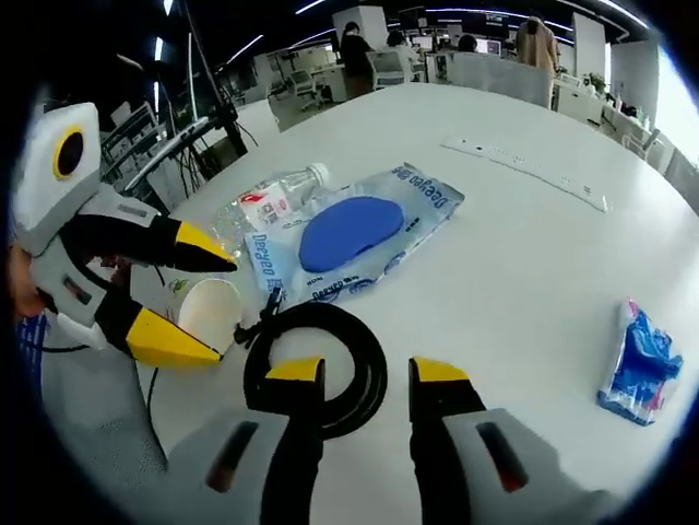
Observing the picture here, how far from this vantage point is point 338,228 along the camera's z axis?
0.228 meters

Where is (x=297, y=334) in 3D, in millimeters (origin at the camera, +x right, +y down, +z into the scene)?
(-52, 64, 176)

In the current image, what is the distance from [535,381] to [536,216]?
0.592ft

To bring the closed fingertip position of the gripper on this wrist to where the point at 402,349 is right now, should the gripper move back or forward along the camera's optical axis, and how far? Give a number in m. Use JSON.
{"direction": "forward", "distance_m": 0.026}

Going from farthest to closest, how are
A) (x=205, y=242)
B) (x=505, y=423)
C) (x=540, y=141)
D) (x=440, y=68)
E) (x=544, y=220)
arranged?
(x=440, y=68)
(x=540, y=141)
(x=544, y=220)
(x=205, y=242)
(x=505, y=423)

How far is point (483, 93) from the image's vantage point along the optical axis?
590 mm

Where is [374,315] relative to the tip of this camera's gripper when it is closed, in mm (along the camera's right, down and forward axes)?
(-1, -9, 48)

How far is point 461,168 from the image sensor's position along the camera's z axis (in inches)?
11.05

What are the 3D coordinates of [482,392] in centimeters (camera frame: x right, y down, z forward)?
(8.2, 9.2, 12.0)

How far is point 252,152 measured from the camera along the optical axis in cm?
50.5

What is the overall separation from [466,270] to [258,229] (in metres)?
0.216

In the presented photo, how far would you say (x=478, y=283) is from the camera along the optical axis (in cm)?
17.3

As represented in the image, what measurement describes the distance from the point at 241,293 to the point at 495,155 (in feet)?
1.299

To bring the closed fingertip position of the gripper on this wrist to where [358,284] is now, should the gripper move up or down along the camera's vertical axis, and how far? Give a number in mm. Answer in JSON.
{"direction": "up", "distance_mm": 31}

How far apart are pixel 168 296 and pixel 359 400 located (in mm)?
185

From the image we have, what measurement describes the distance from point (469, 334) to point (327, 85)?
15.818ft

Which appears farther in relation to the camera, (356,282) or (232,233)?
(232,233)

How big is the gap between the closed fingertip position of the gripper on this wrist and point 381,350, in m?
0.026

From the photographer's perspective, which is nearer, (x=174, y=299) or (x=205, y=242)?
(x=205, y=242)

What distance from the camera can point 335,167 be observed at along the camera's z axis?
0.339m

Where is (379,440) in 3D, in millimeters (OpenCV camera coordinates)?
(12, 120, 114)

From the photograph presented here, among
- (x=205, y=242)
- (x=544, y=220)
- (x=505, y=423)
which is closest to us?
(x=505, y=423)

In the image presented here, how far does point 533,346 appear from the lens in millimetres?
128

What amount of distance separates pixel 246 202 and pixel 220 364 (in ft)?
0.556

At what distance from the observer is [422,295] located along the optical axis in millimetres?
178

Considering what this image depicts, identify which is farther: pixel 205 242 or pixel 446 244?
pixel 446 244

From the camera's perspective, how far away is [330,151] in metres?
0.386
